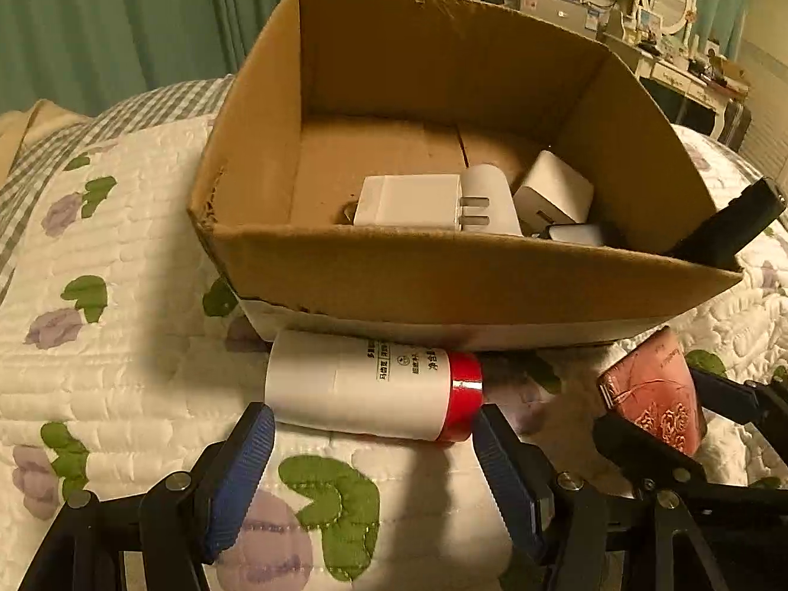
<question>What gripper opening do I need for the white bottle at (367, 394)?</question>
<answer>0.031 m.</answer>
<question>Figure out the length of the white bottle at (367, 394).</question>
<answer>0.070 m.</answer>
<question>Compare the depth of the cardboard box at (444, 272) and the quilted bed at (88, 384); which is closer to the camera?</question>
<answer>The cardboard box.</answer>
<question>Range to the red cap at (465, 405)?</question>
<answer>0.112 m.</answer>
